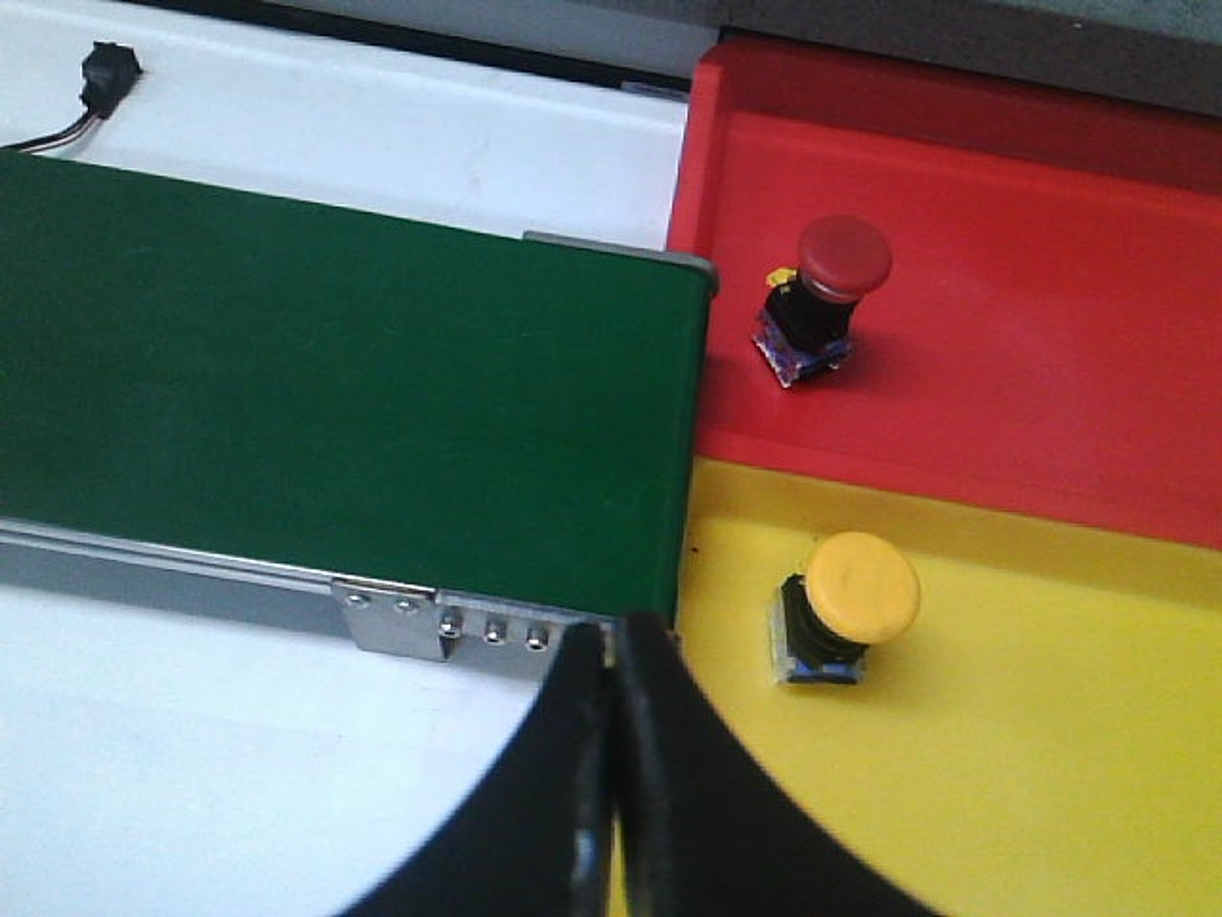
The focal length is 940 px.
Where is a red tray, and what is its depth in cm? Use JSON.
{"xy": [1033, 371], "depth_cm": 44.5}
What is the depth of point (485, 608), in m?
0.301
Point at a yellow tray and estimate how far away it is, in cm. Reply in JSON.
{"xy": [1020, 763], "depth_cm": 35.6}
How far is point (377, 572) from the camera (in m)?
0.303
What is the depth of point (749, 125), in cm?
51.3
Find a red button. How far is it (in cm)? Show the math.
Pixel: (842, 249)
Edge pixels: (799, 257), (890, 257)
Span in pixels = 890 - 799 = 91 px
True span ≈ 3.6 cm
Distance = focal length · true span / span in pixels = 940 · 3.6 / 91 = 37.2 cm
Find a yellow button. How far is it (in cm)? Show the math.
Pixel: (863, 587)
Edge pixels: (806, 588), (919, 588)
Span in pixels = 919 - 806 = 113 px
True span ≈ 3.7 cm
Distance = focal length · true span / span in pixels = 940 · 3.7 / 113 = 30.8 cm
